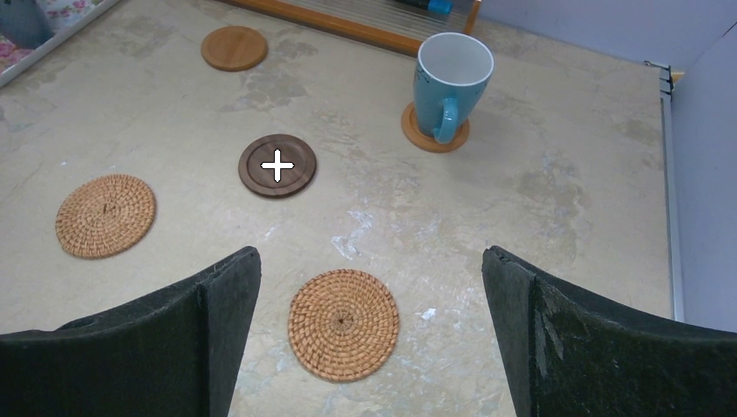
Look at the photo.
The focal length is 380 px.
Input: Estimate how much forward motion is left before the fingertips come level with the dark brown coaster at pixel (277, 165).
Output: 24.0 centimetres
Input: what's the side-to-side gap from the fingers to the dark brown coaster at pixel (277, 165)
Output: 11.3 centimetres left
